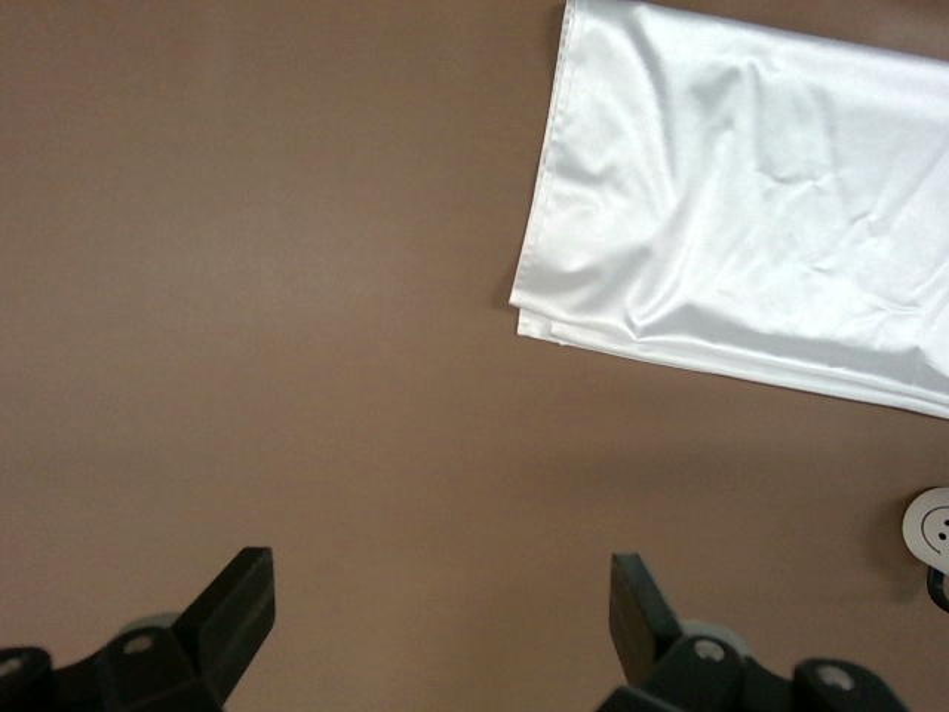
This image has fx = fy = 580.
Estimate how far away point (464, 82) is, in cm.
58.3
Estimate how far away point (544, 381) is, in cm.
60.8
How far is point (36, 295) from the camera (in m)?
0.598
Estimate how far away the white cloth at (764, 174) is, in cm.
58.7
